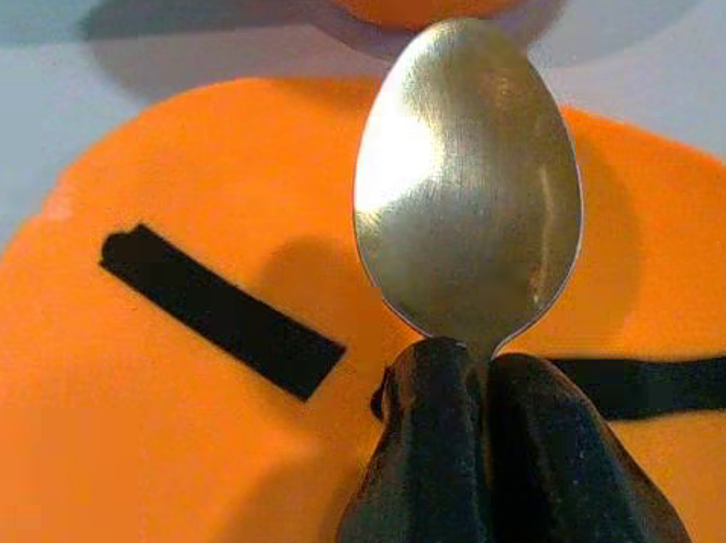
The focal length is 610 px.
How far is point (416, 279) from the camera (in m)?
0.116
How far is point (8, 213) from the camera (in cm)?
18.1
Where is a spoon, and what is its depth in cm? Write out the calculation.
Position in the image: (468, 190)
Edges: (374, 107), (568, 277)
Size in pixels = sqrt((568 - 374)^2 + (277 - 107)^2) = 258 px
True size: about 4.9 cm
Depth = focal length * true size / size in pixels = 610 * 4.9 / 258 = 11.6 cm
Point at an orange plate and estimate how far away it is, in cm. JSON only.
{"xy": [148, 498], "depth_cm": 12.7}
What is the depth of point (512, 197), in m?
0.115
